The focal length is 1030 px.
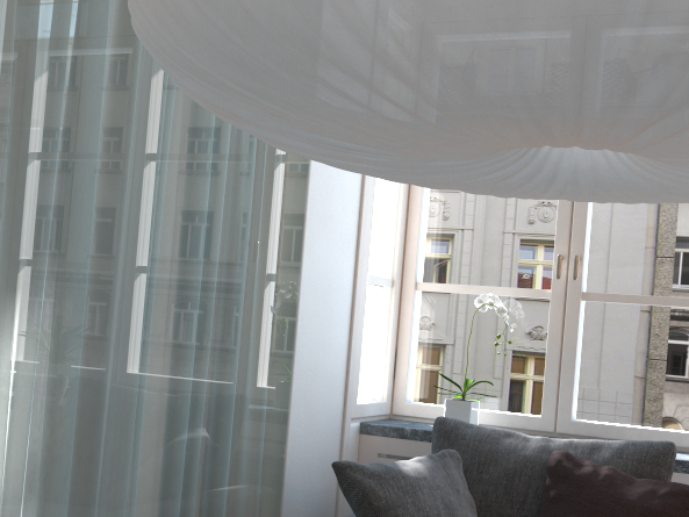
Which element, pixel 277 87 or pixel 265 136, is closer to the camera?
pixel 277 87

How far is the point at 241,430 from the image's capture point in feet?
10.2

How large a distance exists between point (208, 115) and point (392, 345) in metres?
1.66

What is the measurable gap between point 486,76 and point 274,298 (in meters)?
2.07

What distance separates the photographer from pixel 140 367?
260 cm

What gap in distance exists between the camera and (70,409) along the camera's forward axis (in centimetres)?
236

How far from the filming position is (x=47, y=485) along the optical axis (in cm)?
229

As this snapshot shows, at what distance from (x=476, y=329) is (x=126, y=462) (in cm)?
6126

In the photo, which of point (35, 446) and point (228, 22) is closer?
point (228, 22)

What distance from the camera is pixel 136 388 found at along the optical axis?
8.51 ft

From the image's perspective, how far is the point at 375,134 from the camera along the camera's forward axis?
155cm

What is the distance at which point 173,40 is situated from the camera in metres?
1.49

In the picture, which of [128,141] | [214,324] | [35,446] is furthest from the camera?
[214,324]

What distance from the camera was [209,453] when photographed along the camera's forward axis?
2.94 metres

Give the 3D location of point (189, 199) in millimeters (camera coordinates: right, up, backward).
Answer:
(-416, 158, -2789)

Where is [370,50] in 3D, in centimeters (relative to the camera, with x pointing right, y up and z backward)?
(3, 25, -127)

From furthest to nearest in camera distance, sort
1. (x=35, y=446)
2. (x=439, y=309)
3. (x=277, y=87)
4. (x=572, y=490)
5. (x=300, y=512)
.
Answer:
(x=439, y=309)
(x=300, y=512)
(x=572, y=490)
(x=35, y=446)
(x=277, y=87)

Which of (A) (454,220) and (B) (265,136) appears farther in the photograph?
(A) (454,220)

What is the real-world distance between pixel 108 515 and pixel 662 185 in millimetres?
1541

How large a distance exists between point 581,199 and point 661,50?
0.86 m

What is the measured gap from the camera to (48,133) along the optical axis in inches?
89.0

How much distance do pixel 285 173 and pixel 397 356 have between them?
1.25 meters

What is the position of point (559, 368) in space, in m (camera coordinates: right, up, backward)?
(0.85, -0.43, -4.01)
